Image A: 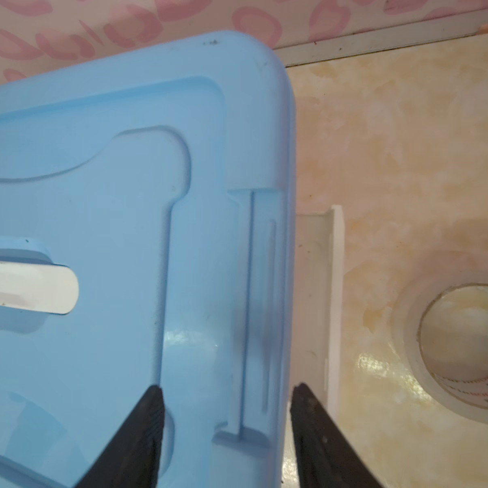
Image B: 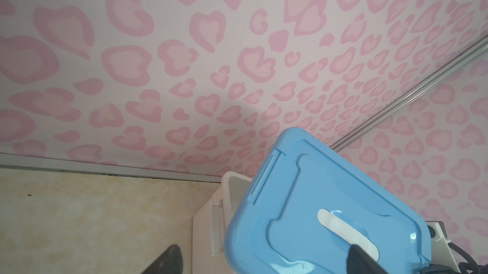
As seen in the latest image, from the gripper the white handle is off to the right.
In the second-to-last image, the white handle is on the left.
